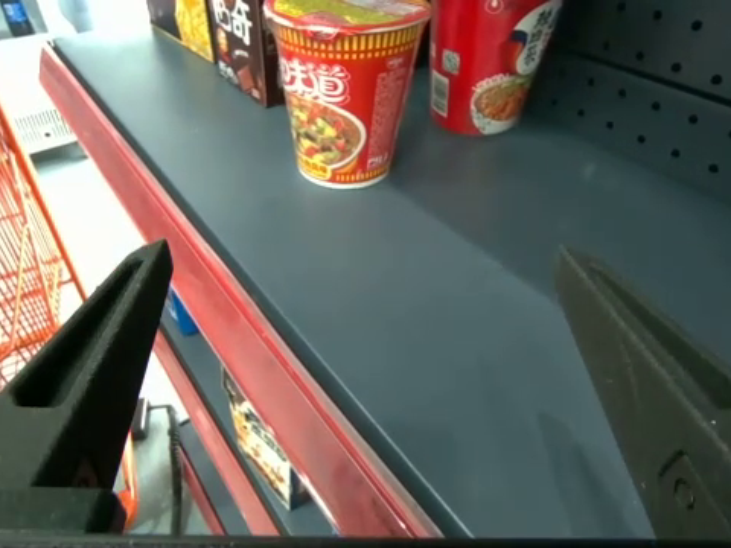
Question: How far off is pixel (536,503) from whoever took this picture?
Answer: roughly 22.3 centimetres

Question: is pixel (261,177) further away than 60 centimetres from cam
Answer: nope

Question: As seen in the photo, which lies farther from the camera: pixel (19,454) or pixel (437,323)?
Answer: pixel (437,323)

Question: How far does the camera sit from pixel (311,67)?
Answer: roughly 31.5 centimetres

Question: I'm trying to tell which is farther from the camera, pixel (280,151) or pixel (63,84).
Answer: pixel (63,84)

